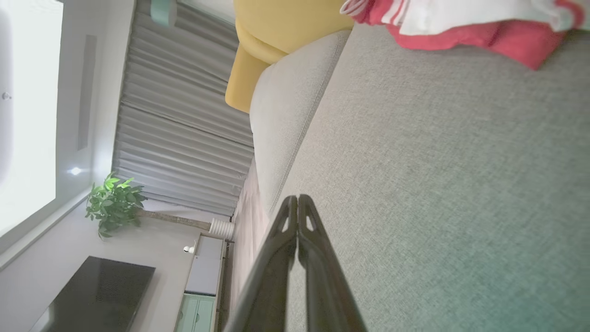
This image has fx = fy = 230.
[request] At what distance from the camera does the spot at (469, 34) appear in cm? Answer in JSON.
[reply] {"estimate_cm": 12}
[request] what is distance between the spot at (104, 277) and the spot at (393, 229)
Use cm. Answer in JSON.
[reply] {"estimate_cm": 309}
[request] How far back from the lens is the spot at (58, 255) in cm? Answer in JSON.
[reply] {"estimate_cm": 236}
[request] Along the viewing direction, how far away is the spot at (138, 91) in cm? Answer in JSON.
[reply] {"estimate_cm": 310}
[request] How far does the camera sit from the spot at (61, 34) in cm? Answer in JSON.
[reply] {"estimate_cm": 214}
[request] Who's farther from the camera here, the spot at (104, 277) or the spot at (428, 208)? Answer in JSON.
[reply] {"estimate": "spot at (104, 277)"}
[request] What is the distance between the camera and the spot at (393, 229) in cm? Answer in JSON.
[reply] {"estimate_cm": 16}
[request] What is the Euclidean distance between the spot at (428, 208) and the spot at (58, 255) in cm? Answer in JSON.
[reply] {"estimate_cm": 354}
